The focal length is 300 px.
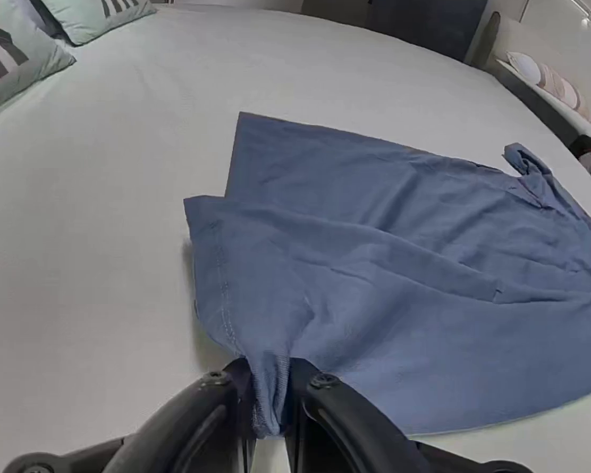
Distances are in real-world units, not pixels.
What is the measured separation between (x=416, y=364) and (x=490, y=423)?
0.250 ft

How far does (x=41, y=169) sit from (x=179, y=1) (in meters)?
2.665

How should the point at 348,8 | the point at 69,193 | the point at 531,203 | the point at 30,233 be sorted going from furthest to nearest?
the point at 348,8
the point at 531,203
the point at 69,193
the point at 30,233

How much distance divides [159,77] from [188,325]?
16.19 inches

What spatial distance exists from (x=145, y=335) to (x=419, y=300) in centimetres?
18.5

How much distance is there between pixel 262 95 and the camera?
1.336ft

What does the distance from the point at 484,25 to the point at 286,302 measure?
3.339 metres

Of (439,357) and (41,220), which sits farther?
(41,220)

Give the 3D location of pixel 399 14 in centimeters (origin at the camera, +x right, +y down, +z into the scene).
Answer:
(95.9, -195.7, 211.7)

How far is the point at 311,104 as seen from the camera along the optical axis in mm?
413

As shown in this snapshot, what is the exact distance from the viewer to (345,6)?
1.424m

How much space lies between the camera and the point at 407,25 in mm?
2197

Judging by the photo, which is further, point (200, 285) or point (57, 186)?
point (57, 186)

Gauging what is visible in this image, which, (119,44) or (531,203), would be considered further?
(119,44)

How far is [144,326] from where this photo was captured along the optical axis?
17.8 centimetres

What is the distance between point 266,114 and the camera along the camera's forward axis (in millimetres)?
372

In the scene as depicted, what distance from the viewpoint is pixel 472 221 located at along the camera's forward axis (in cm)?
26.4

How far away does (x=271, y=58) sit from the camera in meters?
0.530

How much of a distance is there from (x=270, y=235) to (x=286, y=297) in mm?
50

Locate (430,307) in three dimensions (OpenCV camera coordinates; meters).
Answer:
(0.094, 0.049, 0.194)

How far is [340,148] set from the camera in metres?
0.312

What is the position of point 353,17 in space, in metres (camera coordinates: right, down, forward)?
(0.359, -1.283, 1.457)

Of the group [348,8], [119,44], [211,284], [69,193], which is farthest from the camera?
[348,8]
